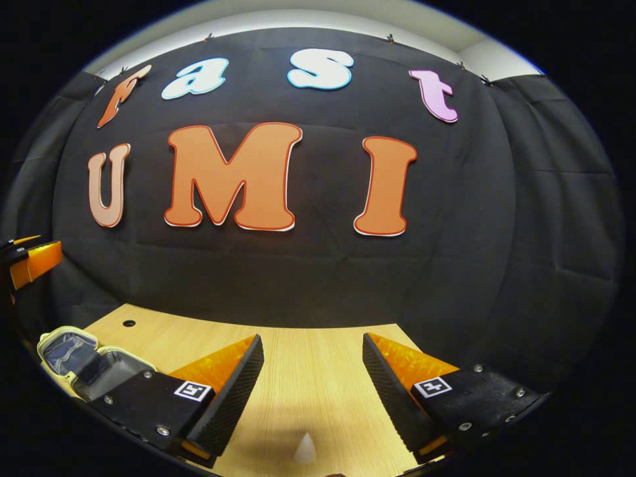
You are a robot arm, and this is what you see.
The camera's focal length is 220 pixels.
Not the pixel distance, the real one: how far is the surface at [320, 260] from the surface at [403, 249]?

The real-world distance between the surface at [320, 260] and the surface at [403, 249] is approximately 25.3 centimeters.

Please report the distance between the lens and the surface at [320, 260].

The range from the camera to the surface at [320, 260] is 57.4 centimeters.

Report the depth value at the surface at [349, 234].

The surface at [349, 234] is at a depth of 56.3 centimeters.

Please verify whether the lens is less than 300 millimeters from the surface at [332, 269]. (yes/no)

no

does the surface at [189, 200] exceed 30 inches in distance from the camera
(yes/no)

no

